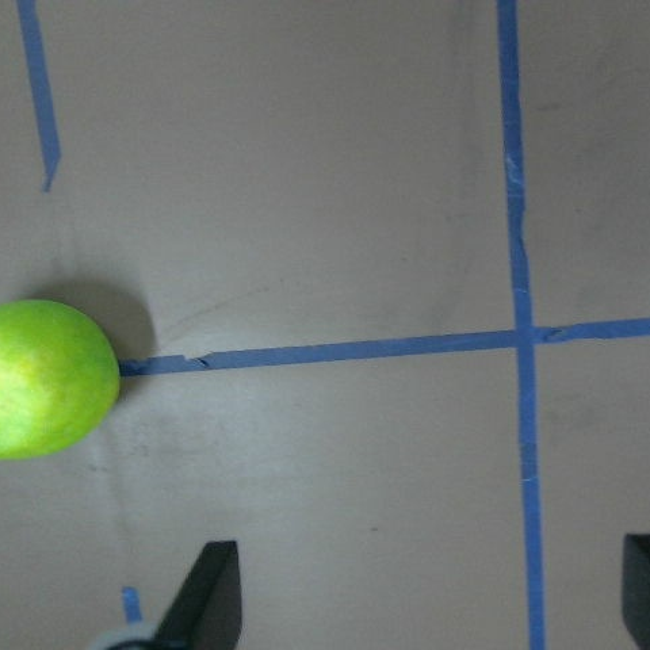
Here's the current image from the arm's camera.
- Teleop check — nudging the hand 30 centimeters forward, would it still be short of the blue tape grid at pixel x=520, y=339? Reply YES or NO.
- NO.
- Give the horizontal offset in the image from the fingertips to the blue tape grid at pixel x=520, y=339. Round it.
- Right by 6 centimeters.
- Which direction, up or down in its own view, must the hand go to point right at the blue tape grid at pixel x=520, y=339?
- Up.
